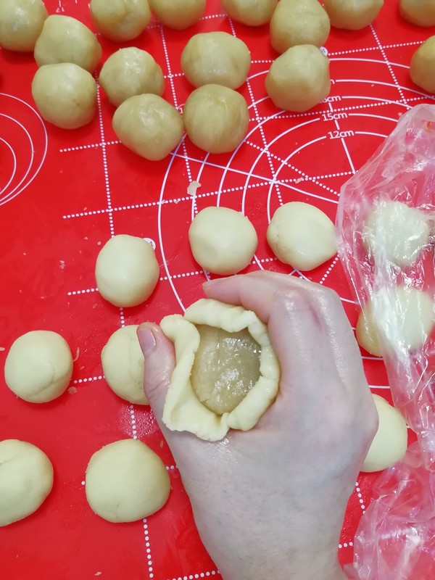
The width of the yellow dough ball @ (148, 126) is 4 centimeters.
